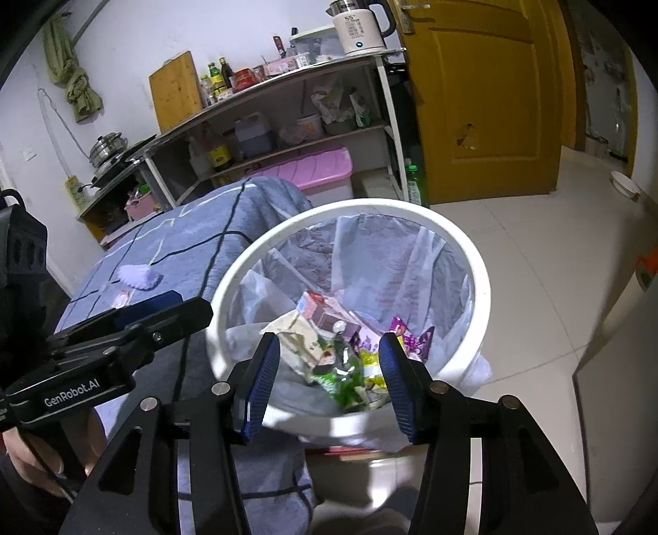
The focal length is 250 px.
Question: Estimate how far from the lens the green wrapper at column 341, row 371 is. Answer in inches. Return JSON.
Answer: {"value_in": 8.1}

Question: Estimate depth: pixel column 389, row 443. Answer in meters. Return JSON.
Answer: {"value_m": 0.133}

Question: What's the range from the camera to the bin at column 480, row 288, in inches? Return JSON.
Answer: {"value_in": 6.2}

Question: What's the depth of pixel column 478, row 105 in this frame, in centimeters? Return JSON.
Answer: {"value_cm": 72.4}

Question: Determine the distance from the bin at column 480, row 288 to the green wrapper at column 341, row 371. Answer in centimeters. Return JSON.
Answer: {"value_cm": 13.0}

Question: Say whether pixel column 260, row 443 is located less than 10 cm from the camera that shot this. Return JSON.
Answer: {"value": false}

